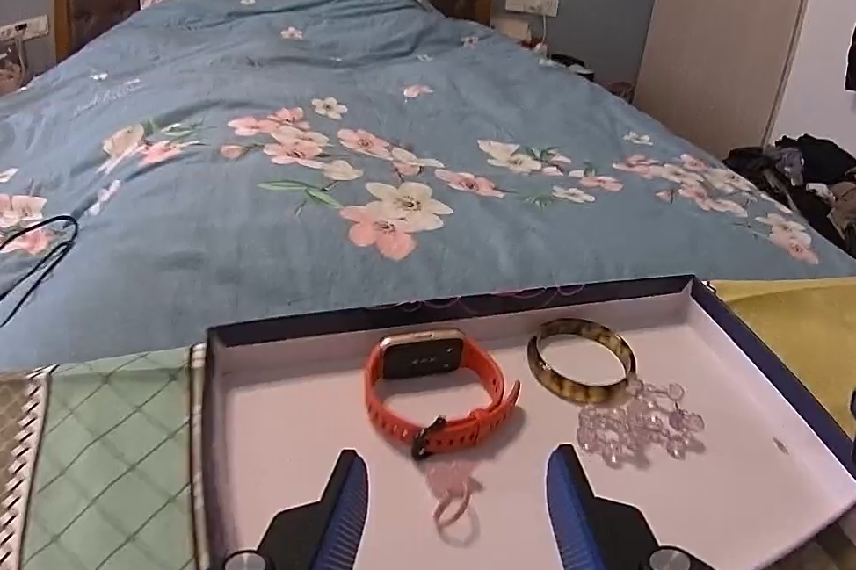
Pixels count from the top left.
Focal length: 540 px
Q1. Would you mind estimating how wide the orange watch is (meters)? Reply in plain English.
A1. I'd estimate 0.067 m.

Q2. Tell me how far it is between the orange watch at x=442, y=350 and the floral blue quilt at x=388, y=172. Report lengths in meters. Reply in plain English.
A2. Around 0.413 m.

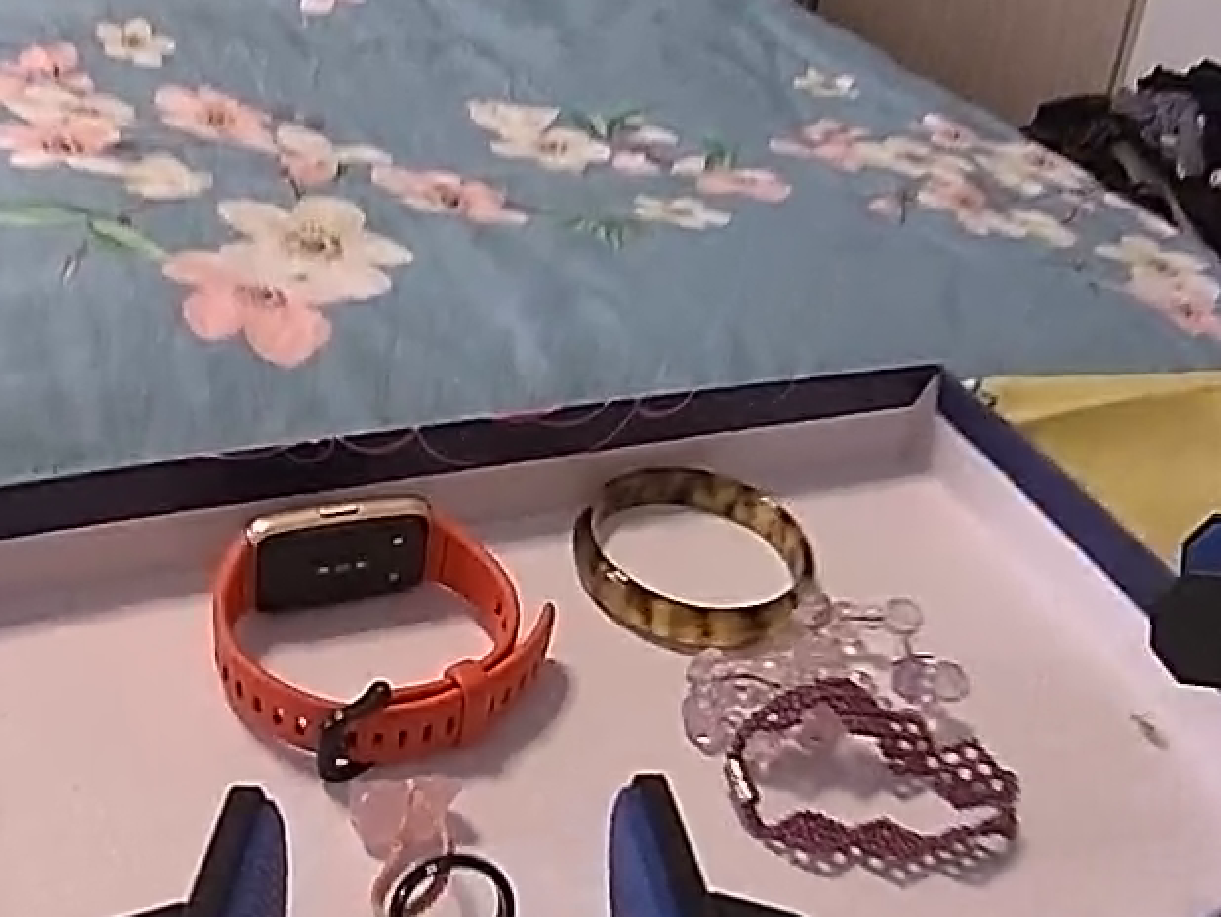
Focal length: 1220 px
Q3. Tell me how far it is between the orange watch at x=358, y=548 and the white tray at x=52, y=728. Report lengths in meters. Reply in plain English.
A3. Around 0.078 m.

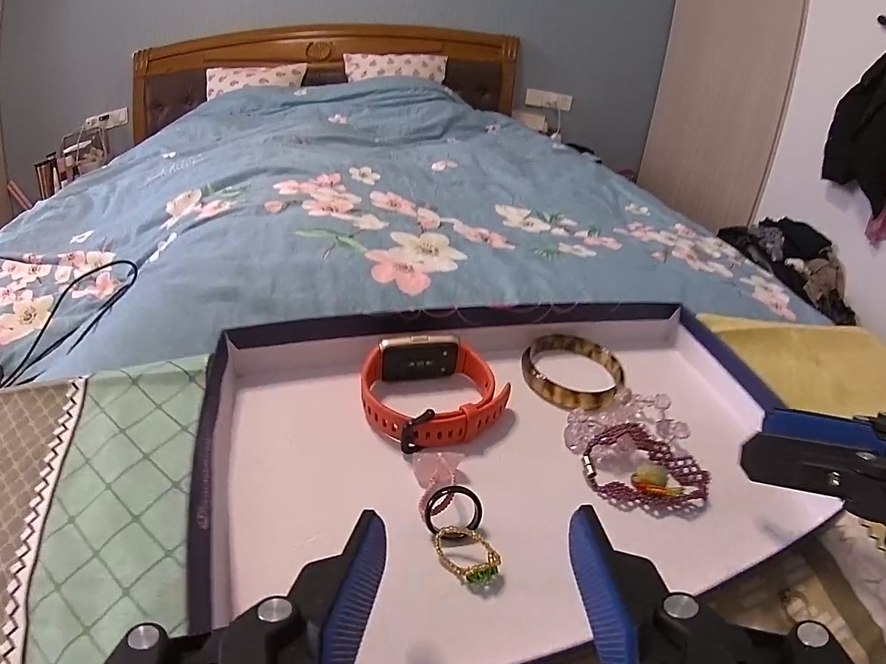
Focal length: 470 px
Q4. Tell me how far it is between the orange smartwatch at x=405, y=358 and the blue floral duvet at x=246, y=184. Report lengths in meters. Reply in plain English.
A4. Around 0.600 m.

